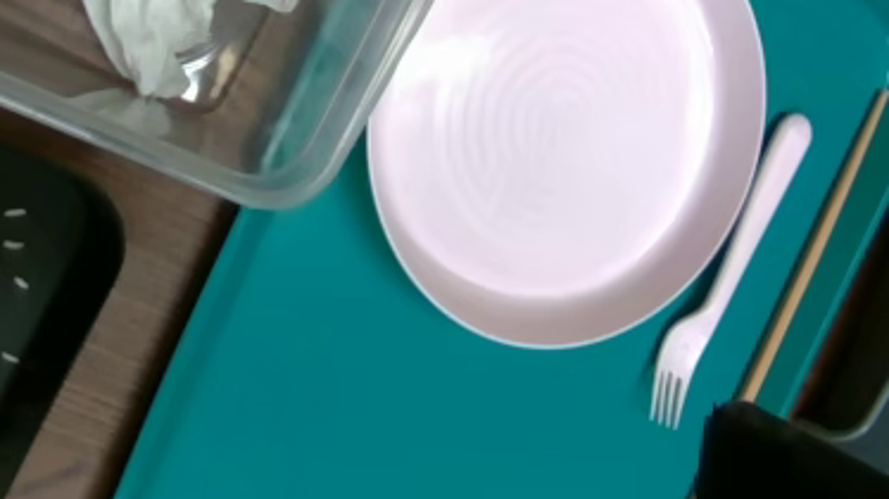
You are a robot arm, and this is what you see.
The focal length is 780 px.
* **gripper approach distance the white plate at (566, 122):** 23.0 cm
* **the white plate lateral position vs fingertips:** right by 9.8 cm
* **the white fork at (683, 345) horizontal side vs hand:** right
